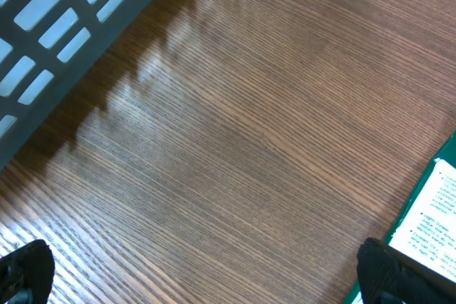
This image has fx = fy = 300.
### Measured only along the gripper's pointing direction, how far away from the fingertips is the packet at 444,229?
Around 8.9 centimetres.

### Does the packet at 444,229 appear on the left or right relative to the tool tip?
Right.

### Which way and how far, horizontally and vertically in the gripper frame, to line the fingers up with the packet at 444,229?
16.5 centimetres to the right and 6.6 centimetres down.

